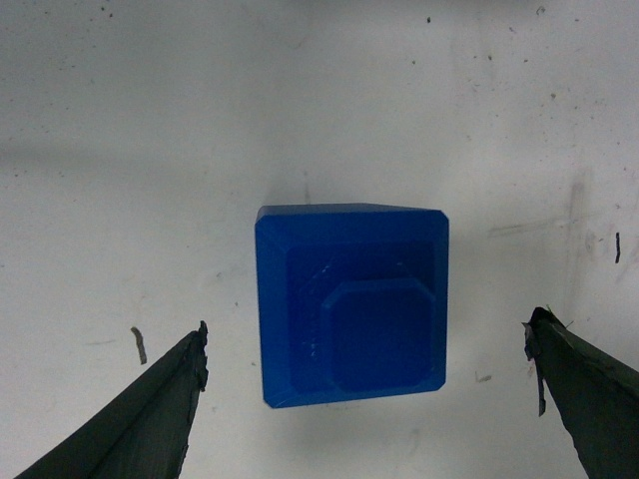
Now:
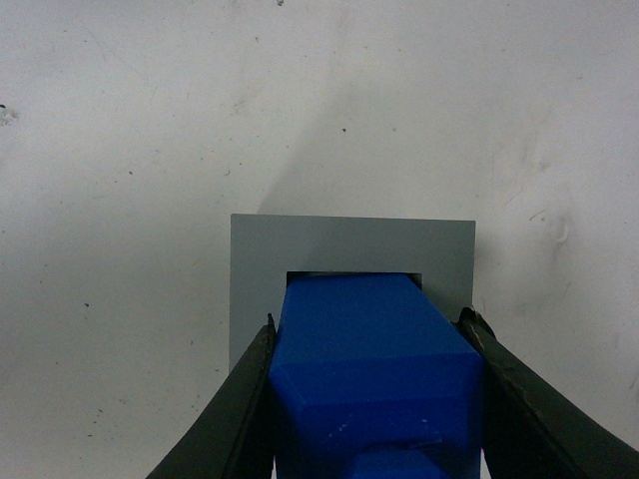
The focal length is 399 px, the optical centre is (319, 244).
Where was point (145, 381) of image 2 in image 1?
out of view
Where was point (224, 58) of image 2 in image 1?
out of view
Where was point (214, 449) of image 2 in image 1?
on the gripper
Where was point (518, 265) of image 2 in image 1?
out of view
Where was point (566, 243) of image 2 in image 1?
out of view
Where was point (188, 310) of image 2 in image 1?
out of view
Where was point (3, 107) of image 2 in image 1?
out of view
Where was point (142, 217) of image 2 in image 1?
out of view
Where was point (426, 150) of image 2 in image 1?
out of view
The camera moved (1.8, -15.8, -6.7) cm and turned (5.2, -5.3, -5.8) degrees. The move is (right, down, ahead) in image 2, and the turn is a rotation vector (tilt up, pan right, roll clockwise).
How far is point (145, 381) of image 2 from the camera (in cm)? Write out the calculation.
In image 1: out of view, so can't triangulate
Depth by eye: about 20.8 cm
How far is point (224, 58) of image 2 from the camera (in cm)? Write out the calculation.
In image 1: out of view, so can't triangulate
Depth by eye: about 20.8 cm
